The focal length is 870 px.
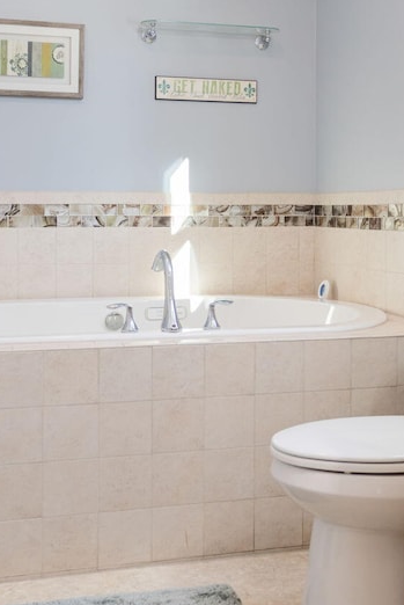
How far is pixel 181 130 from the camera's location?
359 centimetres

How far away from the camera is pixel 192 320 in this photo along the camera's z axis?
3486 millimetres

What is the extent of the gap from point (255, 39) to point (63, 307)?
1.42 m

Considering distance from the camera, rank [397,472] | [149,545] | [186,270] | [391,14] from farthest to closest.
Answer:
[186,270]
[391,14]
[149,545]
[397,472]

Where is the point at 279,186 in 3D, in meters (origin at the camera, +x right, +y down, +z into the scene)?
(0.34, -0.51, 3.75)

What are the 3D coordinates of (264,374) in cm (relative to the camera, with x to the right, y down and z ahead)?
(18, 21, 259)

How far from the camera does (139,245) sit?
11.6 ft

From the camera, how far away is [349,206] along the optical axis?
346 cm

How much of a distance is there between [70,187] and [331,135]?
3.68 ft

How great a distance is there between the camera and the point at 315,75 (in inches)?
148

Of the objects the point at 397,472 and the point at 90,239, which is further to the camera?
the point at 90,239

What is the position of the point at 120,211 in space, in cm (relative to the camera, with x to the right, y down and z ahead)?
(-33, -37, 351)

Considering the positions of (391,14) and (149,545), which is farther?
(391,14)

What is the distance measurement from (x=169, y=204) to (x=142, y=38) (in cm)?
70

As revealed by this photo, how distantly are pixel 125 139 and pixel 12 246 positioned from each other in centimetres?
64

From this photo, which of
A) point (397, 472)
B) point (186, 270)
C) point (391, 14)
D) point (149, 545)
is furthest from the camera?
point (186, 270)

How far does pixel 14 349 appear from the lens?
7.84 ft

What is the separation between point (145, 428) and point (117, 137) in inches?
57.2

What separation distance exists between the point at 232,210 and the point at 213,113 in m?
0.42

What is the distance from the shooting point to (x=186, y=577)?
246 centimetres

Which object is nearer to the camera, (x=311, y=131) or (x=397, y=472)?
(x=397, y=472)

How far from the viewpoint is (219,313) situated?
139 inches

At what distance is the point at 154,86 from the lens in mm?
3532
